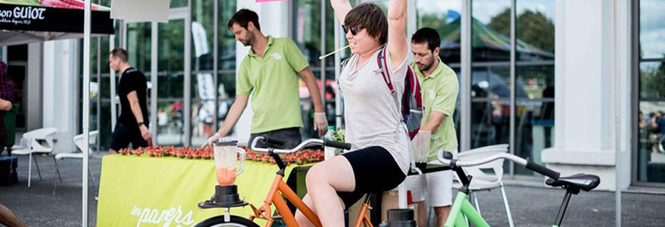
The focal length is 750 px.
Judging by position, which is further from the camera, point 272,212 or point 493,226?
point 493,226

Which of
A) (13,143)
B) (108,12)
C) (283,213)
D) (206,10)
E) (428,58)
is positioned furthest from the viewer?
(206,10)

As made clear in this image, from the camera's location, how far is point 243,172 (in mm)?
4680

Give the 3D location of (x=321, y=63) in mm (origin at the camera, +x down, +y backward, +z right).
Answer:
(-753, -11242, -164)

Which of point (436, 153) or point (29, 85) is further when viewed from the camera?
point (29, 85)

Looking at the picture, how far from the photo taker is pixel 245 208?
15.2 feet

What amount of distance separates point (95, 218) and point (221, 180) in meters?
3.58

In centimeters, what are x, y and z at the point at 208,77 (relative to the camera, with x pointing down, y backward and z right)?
(-60, -1256, -207)

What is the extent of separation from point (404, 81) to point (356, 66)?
0.23 m

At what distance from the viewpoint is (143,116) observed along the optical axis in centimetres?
756

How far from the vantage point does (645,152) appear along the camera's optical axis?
353 inches

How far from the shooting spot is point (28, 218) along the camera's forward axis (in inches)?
270

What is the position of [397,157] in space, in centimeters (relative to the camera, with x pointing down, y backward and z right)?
(19, -333, 29)

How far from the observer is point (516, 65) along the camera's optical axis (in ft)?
31.7

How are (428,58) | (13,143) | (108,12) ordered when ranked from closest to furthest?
(428,58) < (108,12) < (13,143)

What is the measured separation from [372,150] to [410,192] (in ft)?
3.25

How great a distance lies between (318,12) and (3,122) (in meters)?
6.07

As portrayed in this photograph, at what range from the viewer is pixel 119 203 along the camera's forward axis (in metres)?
5.34

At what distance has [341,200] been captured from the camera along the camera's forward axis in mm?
3508

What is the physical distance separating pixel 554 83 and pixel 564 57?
601mm

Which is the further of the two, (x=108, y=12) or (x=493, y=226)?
(x=108, y=12)

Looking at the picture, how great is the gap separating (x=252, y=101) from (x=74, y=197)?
3746mm

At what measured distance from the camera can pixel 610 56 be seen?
28.2 feet
